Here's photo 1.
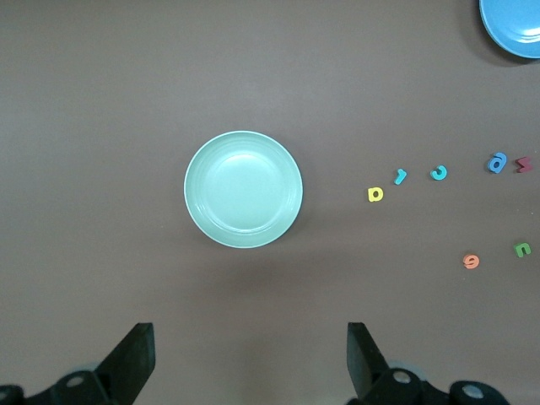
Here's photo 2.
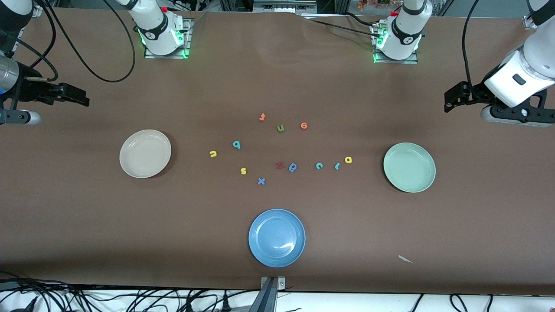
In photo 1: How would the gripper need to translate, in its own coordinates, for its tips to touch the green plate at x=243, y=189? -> 4.1 centimeters left, then 5.6 centimeters up, then 40.6 centimeters forward.
